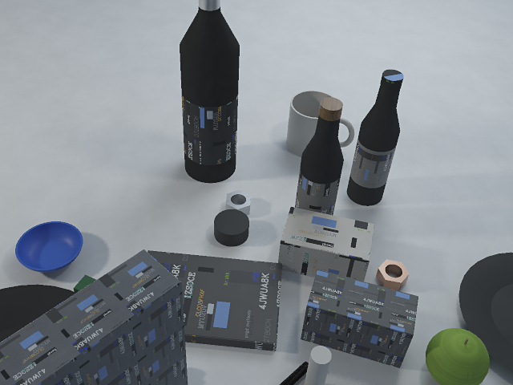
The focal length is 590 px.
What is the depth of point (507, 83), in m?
1.268
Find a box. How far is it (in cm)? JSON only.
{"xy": [360, 318], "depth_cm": 72.3}
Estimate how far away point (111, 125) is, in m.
1.097
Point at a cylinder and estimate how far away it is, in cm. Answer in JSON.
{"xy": [231, 228], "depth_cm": 89.0}
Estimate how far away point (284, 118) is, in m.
1.140
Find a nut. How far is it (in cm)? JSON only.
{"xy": [239, 199], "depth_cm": 96.0}
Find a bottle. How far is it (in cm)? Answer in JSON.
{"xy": [321, 162], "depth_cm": 81.8}
